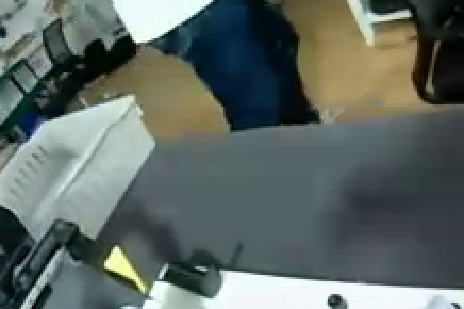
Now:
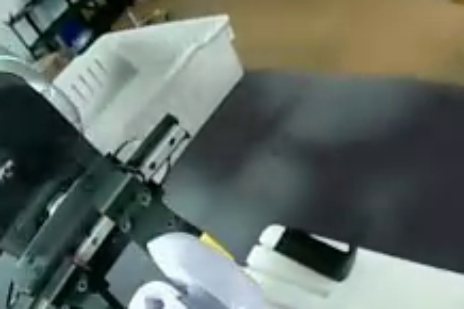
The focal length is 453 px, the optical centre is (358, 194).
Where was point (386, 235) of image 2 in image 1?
[256, 256]
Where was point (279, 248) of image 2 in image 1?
[168, 280]
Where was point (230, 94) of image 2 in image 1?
[145, 164]
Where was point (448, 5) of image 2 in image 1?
[375, 52]
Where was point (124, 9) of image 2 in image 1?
[75, 94]
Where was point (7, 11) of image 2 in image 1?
out of view
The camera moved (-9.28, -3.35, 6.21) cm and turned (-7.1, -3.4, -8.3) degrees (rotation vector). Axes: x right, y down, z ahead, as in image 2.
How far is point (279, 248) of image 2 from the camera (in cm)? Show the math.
Match in image 1: (168, 280)
Lens distortion: too large to triangulate
Depth ≈ 30.6 cm
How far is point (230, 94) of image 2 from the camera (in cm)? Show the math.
Match in image 1: (145, 164)
Lens distortion: too large to triangulate
Depth ≈ 51.4 cm
